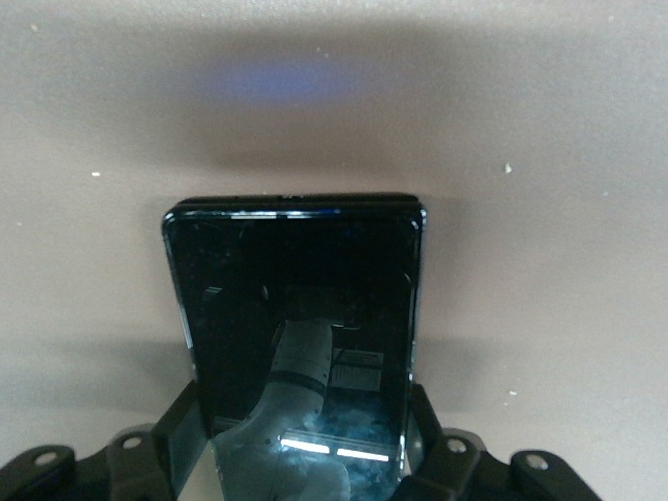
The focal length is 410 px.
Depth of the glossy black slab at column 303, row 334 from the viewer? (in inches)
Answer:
The depth is 5 in.
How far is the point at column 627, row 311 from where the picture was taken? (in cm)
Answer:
Roughly 13 cm from the viewpoint.
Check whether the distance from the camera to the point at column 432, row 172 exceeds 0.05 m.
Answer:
Yes
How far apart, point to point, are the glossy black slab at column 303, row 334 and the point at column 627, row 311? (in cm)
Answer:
It comes to 11 cm.
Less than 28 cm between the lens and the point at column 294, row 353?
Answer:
Yes
